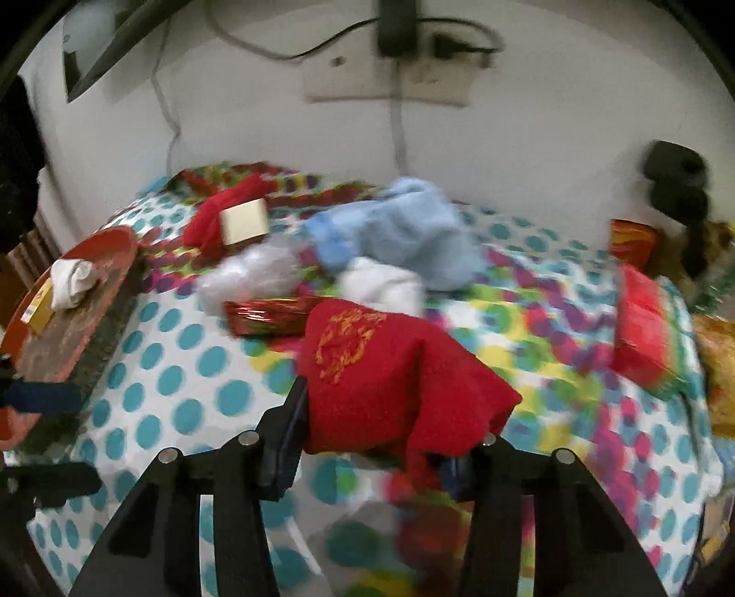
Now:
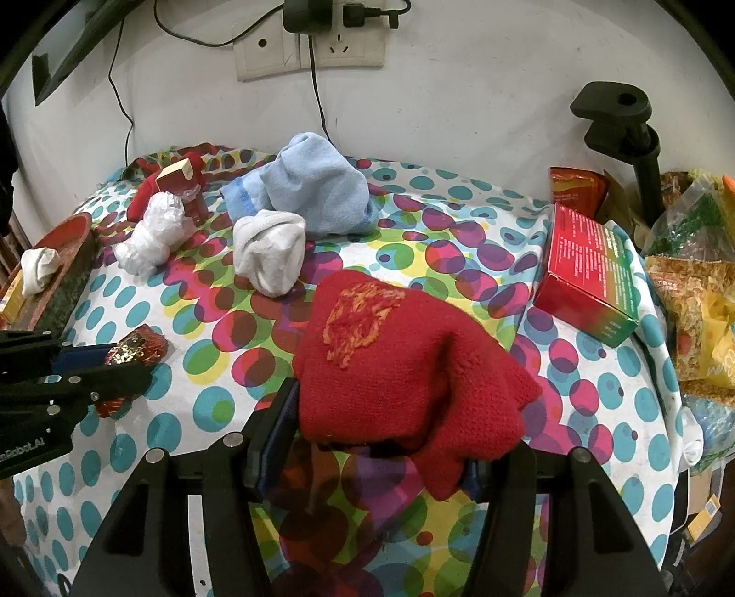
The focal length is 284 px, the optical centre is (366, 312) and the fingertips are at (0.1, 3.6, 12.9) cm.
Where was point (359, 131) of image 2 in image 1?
[437, 169]
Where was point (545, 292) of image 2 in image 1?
[618, 355]
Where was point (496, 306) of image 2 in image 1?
[583, 370]
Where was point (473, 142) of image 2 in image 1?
[547, 191]
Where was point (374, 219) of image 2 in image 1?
[473, 276]
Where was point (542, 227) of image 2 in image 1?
[610, 285]
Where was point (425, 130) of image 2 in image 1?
[503, 176]
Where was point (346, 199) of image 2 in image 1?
[459, 258]
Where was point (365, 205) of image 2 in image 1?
[477, 265]
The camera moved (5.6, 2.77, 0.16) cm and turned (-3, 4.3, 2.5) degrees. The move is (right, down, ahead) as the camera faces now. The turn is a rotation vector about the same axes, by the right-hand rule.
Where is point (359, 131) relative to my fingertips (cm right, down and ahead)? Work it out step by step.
In image 1: (437, 169)
Lens distortion: too large to triangulate
Depth by eye ≈ 25.8 cm
Right of the camera ≈ -0.8 cm
Down from the camera ≈ -19.3 cm
Offset = (right, down, depth) - fingertips = (-0.8, -19.3, 25.8) - (0.1, 3.6, 12.9) = (-0.9, -22.9, 12.9) cm
Between the fingers? no
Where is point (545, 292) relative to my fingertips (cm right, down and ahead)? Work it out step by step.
In image 1: (618, 355)
Lens distortion: too large to triangulate
Depth by eye ≈ 14.7 cm
Right of the camera ≈ 10.8 cm
Down from the camera ≈ -1.2 cm
Offset = (right, down, depth) - fingertips = (10.8, -1.2, 14.7) - (0.1, 3.6, 12.9) = (10.7, -4.8, 1.8) cm
Between the fingers? no
